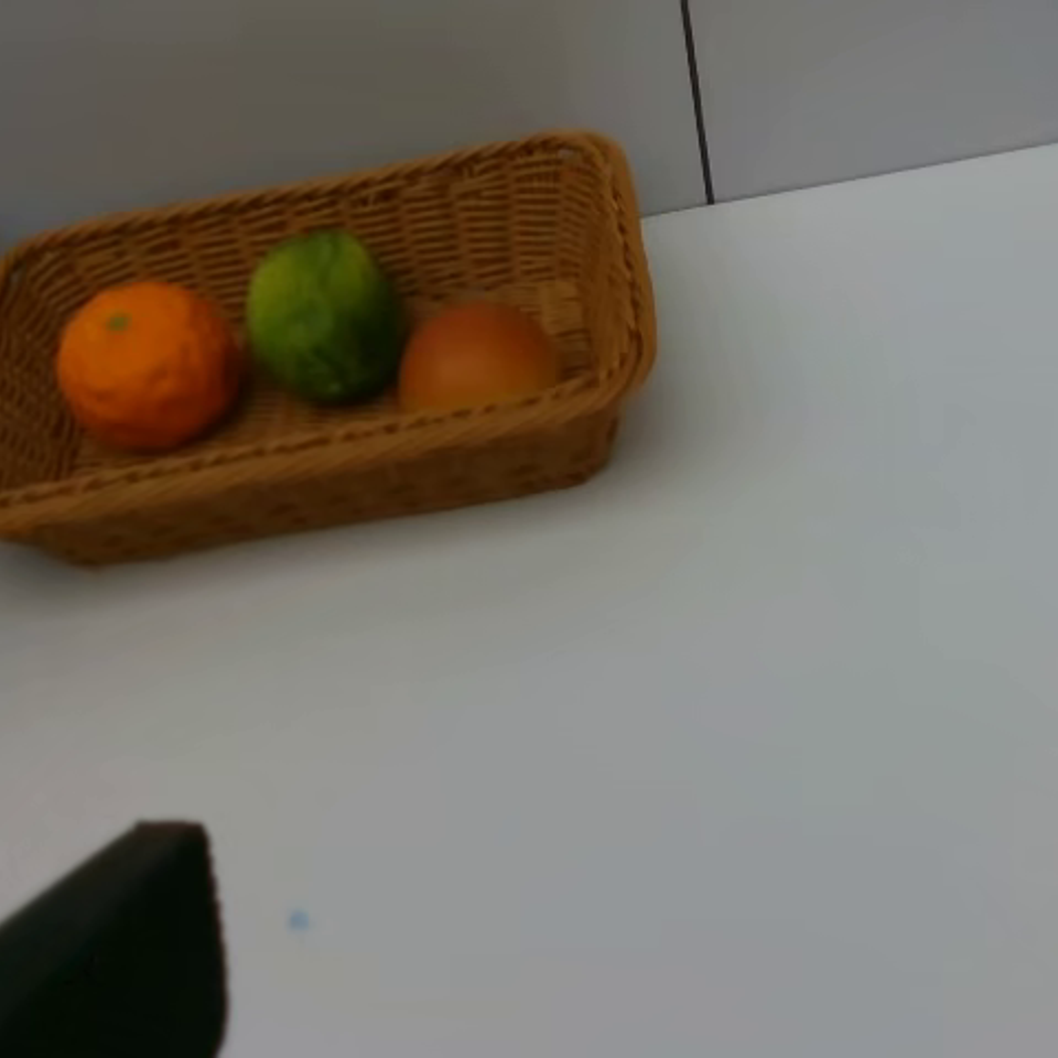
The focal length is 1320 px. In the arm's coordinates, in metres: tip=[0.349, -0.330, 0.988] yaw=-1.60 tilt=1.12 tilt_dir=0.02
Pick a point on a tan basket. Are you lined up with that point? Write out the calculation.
Tan basket: pixel (289, 492)
Spot straight below the gripper: below the image
Gap right in the image: about -0.176 m
Gap up in the image: about 0.302 m
Image right, in the arm's axes = (cos(yaw), sin(yaw)) = (cos(-1.60), sin(-1.60)) = (-0.029, -1.000)
Image up, in the arm's axes = (-sin(yaw), cos(yaw)) = (1.000, -0.029)
Move = gap right * image right + gap up * image up = -0.176 * (-0.029, -1.000) + 0.302 * (1.000, -0.029) = (0.307, 0.167) m
New position = tip + move = (0.349, -0.330) + (0.307, 0.167) = (0.656, -0.163) m
Distance to move = sqrt(0.307^2 + 0.167^2) = 0.349 m
Lined up (within 0.02 m)? 0.349 >= 0.02, so no
